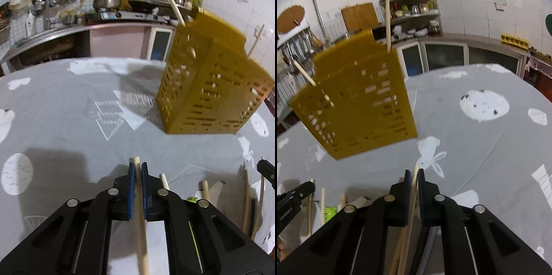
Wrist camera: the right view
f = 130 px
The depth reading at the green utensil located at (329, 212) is 13 centimetres.
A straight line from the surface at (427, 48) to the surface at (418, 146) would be 138 centimetres long.
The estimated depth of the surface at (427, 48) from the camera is 116 centimetres.
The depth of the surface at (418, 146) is 19 centimetres.
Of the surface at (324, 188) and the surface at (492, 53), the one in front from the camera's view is the surface at (324, 188).
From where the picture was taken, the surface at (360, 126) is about 16 centimetres away.
